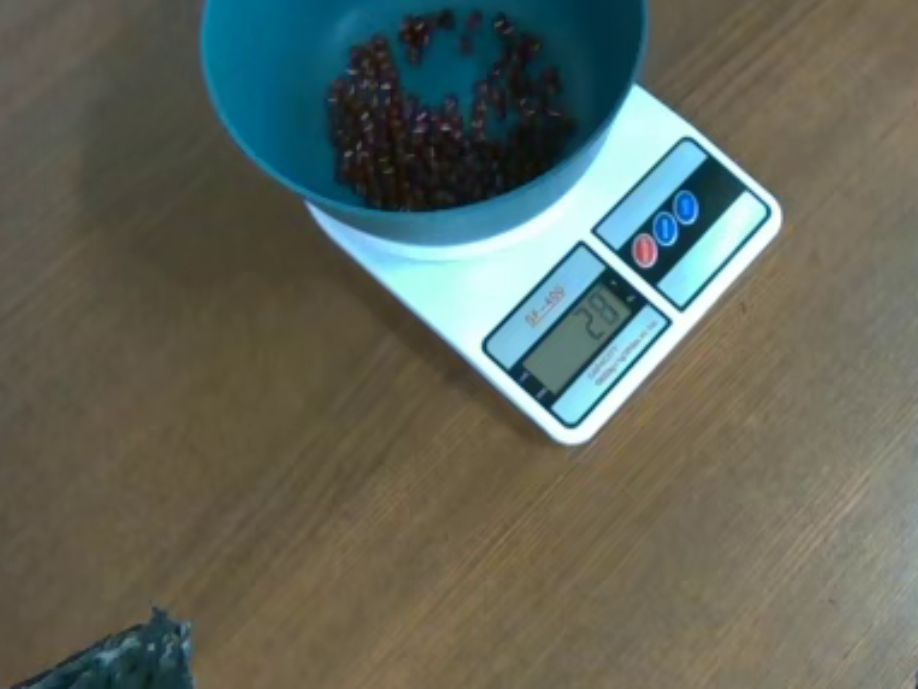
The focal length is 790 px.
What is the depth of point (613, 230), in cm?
35.7
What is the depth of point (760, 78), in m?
0.402
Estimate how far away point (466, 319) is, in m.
0.347
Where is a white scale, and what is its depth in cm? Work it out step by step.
Location: (567, 299)
Endpoints: (441, 335), (655, 100)
Apparent size = √((655 - 441)² + (335 - 100)²) = 318 px
Actual size ≈ 15.2 cm
Distance from the camera = focal length · actual size / apparent size = 790 · 15.2 / 318 = 37.8 cm
